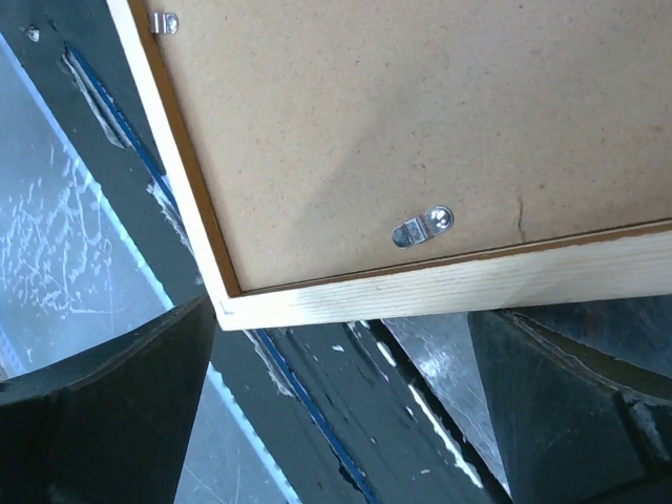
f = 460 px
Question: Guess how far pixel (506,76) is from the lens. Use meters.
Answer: Approx. 0.116 m

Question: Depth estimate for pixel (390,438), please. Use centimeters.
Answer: Approx. 19.4 cm

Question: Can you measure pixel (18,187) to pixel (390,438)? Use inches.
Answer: Approx. 13.9 in

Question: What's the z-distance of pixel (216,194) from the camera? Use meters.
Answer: Approx. 0.198 m

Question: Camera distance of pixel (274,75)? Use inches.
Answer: Approx. 6.4 in

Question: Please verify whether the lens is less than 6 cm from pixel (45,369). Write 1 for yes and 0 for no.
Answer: 0

